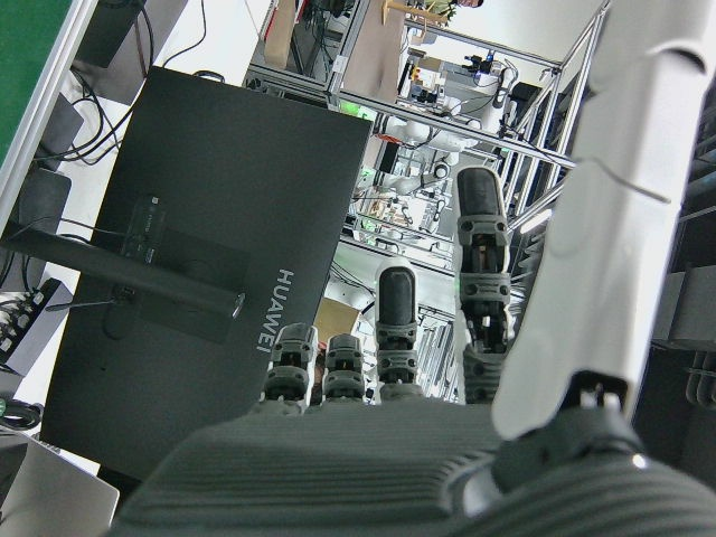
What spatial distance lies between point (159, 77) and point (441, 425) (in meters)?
0.725

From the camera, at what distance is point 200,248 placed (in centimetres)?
66.1

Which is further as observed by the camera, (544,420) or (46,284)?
(46,284)

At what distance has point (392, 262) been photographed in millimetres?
257

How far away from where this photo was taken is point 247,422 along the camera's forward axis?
0.102 meters

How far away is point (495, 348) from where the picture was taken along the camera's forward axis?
17.3 centimetres

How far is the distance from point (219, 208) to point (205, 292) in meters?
0.135

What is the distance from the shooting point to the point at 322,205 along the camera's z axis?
65.1cm

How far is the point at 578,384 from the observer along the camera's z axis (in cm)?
7.6

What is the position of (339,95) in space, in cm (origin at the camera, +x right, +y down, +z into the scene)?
(-8.8, -77.1, 226.7)

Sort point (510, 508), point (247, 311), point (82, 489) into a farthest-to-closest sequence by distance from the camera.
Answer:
point (82, 489) > point (247, 311) > point (510, 508)

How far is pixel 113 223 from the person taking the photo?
676 mm

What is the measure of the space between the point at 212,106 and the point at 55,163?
0.731ft

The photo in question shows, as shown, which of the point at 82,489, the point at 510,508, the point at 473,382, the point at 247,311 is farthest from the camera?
the point at 82,489

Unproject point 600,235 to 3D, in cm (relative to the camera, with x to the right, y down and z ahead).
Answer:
(3.6, -0.5, 7.7)

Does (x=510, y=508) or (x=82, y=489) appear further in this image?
(x=82, y=489)

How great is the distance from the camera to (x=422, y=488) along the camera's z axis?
73mm

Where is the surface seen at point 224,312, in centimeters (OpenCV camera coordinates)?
(-14.9, 4.5, 57.4)

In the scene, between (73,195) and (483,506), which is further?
(73,195)

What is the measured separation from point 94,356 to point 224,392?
18.2 cm

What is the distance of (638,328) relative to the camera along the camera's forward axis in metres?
0.074

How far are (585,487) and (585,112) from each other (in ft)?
0.194
